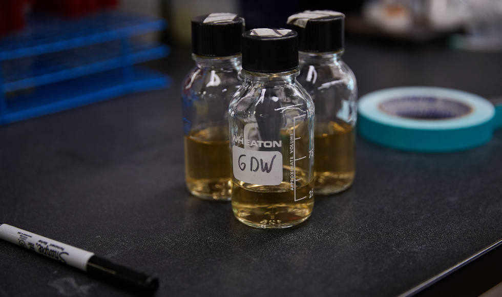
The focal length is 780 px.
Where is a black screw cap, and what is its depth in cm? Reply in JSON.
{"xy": [270, 50], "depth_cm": 45.2}
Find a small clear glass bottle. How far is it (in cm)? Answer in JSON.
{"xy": [271, 134], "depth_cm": 47.7}
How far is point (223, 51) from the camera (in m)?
0.491
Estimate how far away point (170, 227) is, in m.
0.503
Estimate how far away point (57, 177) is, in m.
0.581
